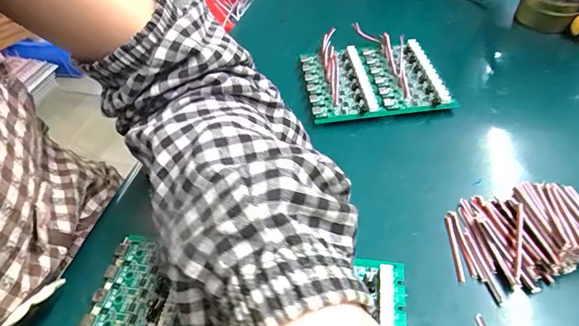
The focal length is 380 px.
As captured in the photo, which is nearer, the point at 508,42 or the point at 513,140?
the point at 508,42

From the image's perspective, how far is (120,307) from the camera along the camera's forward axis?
0.238 metres

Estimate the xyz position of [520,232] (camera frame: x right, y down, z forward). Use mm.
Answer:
(144, 43, 239)

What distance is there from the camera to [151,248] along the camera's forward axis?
10.39 inches

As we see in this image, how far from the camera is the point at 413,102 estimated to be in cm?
33.3

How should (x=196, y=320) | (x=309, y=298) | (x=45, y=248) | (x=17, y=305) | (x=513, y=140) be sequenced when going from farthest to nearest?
(x=513, y=140) → (x=45, y=248) → (x=17, y=305) → (x=196, y=320) → (x=309, y=298)

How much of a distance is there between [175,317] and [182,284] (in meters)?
0.067

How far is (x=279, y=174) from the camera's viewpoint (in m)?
0.166

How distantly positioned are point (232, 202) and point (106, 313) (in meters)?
0.137

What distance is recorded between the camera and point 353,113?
333mm

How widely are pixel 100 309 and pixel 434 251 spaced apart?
215 mm

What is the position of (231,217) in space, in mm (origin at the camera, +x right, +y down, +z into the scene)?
(-24, 23, 159)

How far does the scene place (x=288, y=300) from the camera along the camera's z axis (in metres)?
0.138

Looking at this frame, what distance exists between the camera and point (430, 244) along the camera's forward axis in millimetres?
253

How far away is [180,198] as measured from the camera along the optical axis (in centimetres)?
19.6

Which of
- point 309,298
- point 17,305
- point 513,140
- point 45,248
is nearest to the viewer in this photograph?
point 309,298

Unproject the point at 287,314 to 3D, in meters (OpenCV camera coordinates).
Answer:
(-0.001, 0.054, 0.136)

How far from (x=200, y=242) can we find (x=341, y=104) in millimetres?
213

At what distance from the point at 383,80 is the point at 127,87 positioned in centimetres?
22.5

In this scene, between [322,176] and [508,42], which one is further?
[508,42]

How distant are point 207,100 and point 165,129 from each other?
3.2 cm

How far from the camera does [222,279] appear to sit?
16.1cm

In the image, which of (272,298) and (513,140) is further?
(513,140)
